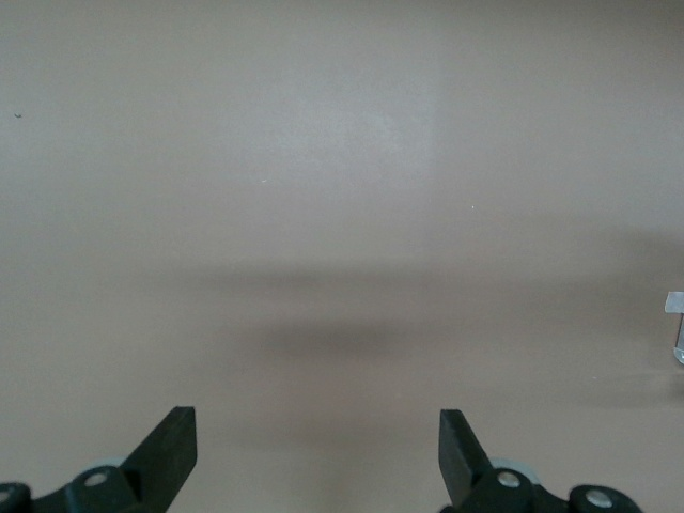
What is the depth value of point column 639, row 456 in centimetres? 61.4 cm
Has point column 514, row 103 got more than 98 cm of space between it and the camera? no
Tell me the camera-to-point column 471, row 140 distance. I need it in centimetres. 53.5 cm
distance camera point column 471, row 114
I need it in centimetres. 52.9 cm
